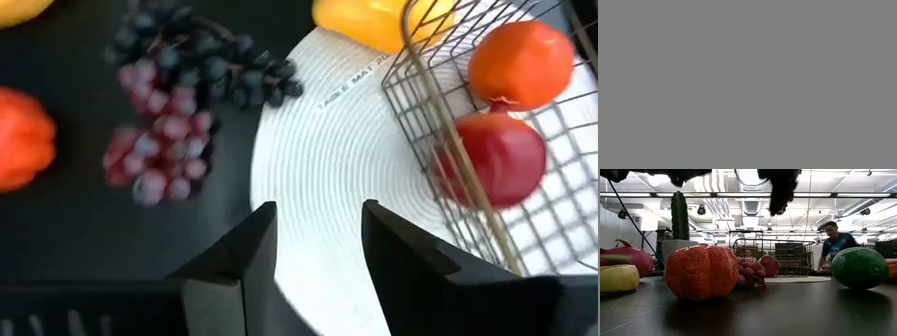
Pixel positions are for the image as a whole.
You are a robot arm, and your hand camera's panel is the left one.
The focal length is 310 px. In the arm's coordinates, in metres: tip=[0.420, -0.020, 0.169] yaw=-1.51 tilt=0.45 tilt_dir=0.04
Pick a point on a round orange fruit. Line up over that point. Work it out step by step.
Round orange fruit: at (521, 63)
Where the gripper would land: (306, 202)
Offset right in the picture ≈ 0.163 m
Offset up in the picture ≈ 0.108 m
Picture right, in the arm's axes = (cos(yaw), sin(yaw)) = (cos(-1.51), sin(-1.51)) = (0.061, -0.998)
Picture up, in the arm's axes = (-sin(yaw), cos(yaw)) = (0.998, 0.061)
Move = offset right × picture right + offset up × picture up = 0.163 × (0.061, -0.998) + 0.108 × (0.998, 0.061) = (0.118, -0.156) m
New position = tip + move = (0.420, -0.020) + (0.118, -0.156) = (0.538, -0.176) m
Length of the move = √(0.118² + (-0.156)²) = 0.196 m
Already lined up (within 0.02 m)? 0.196 ≥ 0.02, so no
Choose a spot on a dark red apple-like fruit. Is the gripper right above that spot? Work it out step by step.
Dark red apple-like fruit: at (500, 159)
Where the gripper would land: (306, 202)
Offset right in the picture ≈ 0.135 m
Offset up in the picture ≈ 0.033 m
Picture right, in the arm's axes = (cos(yaw), sin(yaw)) = (cos(-1.51), sin(-1.51)) = (0.061, -0.998)
Picture up, in the arm's axes = (-sin(yaw), cos(yaw)) = (0.998, 0.061)
Move = offset right × picture right + offset up × picture up = 0.135 × (0.061, -0.998) + 0.033 × (0.998, 0.061) = (0.041, -0.133) m
New position = tip + move = (0.420, -0.020) + (0.041, -0.133) = (0.461, -0.153) m
Length of the move = √(0.041² + (-0.133)²) = 0.139 m
Lined up (within 0.02 m)? 0.139 ≥ 0.02, so no
